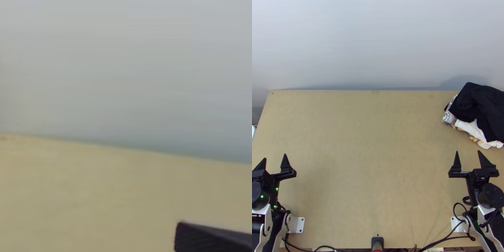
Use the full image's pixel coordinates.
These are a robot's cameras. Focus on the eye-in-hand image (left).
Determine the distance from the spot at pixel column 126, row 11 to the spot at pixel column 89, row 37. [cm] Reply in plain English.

In the real scene, the spot at pixel column 126, row 11 and the spot at pixel column 89, row 37 are separated by 7.5 cm, point to point.

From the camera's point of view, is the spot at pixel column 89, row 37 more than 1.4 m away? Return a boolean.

False

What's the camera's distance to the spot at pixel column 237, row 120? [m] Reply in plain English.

The spot at pixel column 237, row 120 lies at roughly 0.596 m from the camera.

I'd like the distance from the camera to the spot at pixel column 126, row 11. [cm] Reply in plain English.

The range from the camera to the spot at pixel column 126, row 11 is 54.2 cm.

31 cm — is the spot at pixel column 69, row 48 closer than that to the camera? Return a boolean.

False

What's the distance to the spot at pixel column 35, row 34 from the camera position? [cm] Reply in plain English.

The distance between the lens and the spot at pixel column 35, row 34 is 55.2 cm.

